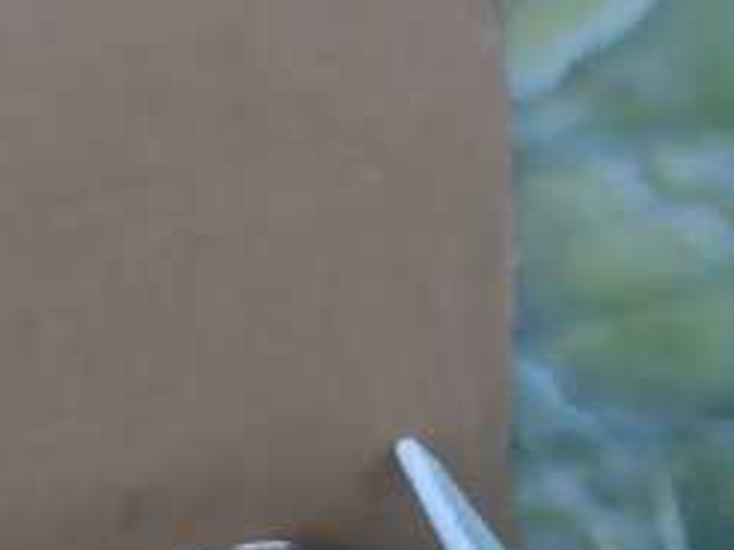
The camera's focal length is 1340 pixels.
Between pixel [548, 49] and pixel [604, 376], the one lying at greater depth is pixel [604, 376].
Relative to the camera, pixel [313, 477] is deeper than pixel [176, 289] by 3.6 cm.
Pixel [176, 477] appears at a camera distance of 26.7 cm.
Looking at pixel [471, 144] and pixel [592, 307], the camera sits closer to pixel [471, 144].
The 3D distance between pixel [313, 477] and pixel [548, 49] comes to 9.7 cm.
